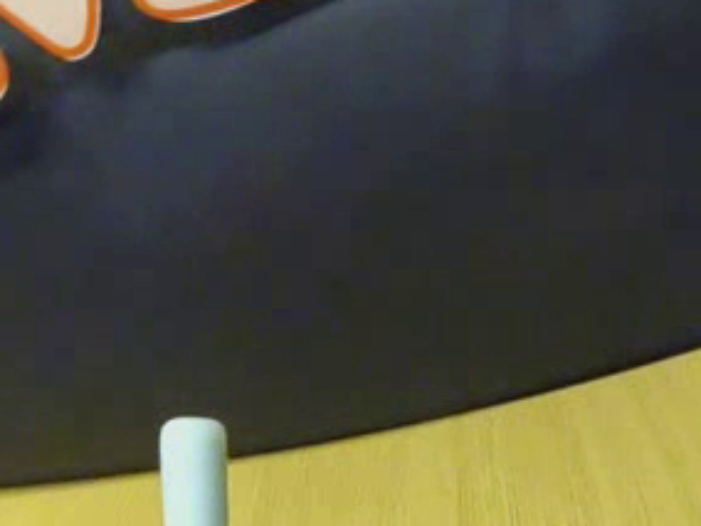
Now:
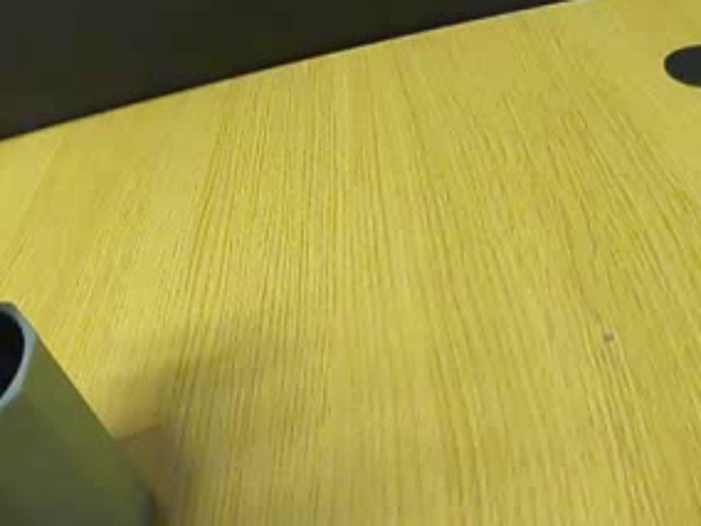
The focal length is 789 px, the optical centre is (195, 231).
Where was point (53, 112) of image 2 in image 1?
[254, 443]
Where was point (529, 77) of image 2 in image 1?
out of view
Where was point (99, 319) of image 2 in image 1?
out of view
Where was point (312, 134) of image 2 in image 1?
[579, 502]
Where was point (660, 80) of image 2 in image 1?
out of view
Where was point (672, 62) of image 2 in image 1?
out of view
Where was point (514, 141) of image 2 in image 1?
out of view
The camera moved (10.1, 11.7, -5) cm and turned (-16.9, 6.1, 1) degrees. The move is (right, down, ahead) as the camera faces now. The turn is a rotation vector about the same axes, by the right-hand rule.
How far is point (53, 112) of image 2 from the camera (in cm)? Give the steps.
In image 1: (254, 443)
Lens distortion: too large to triangulate
Estimated depth ≈ 63.9 cm
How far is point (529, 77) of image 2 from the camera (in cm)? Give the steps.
In image 1: out of view, so can't triangulate
Estimated depth ≈ 45.2 cm
